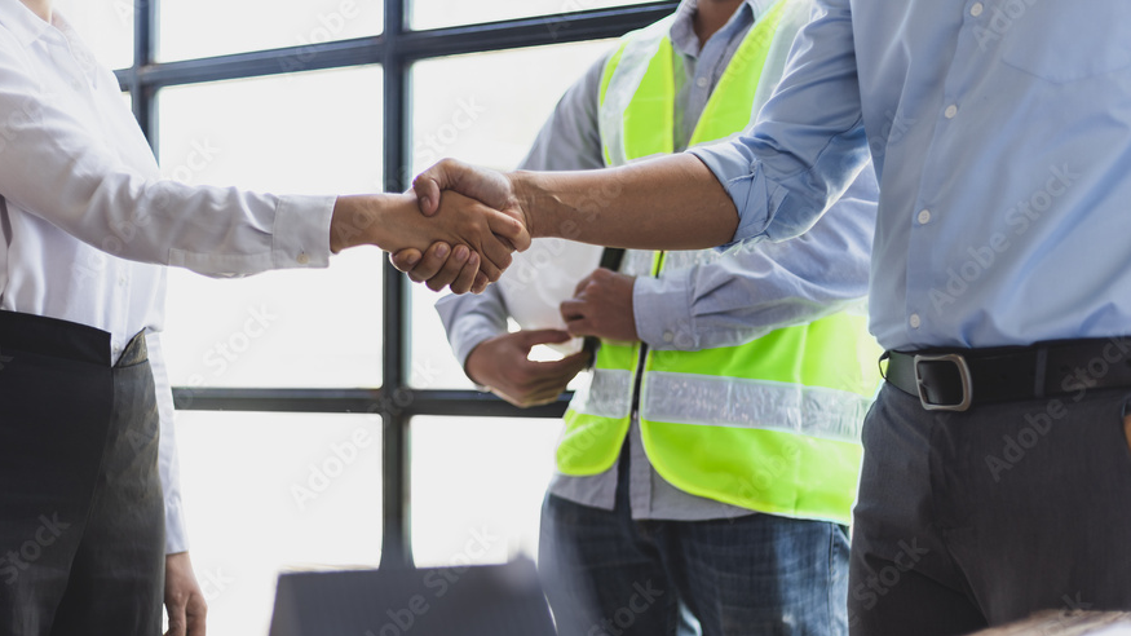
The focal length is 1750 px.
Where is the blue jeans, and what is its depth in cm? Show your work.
Position in the image: (684, 595)
Edges: (555, 613), (844, 597)
Size in pixels = √((844 − 555)² + (613 − 597)²) = 289 px
Real size ≈ 41.0 cm
Depth = focal length × real size / size in pixels = 1750 × 41.0 / 289 = 248.3 cm
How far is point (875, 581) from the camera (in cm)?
200.9
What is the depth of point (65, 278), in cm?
218.9
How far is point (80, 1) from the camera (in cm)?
332.0
